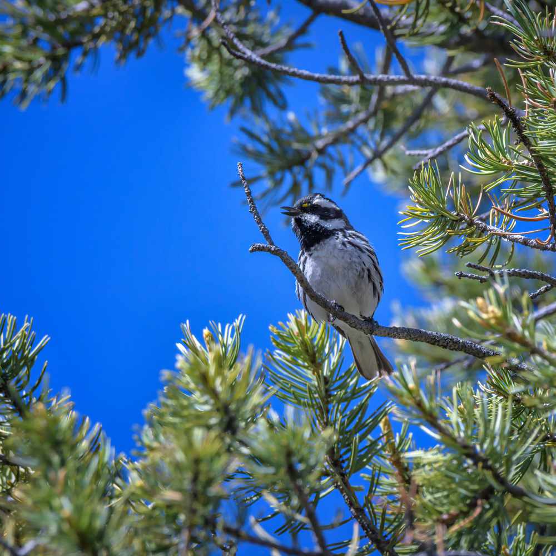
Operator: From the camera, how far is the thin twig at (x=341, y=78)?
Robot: 0.558 m.
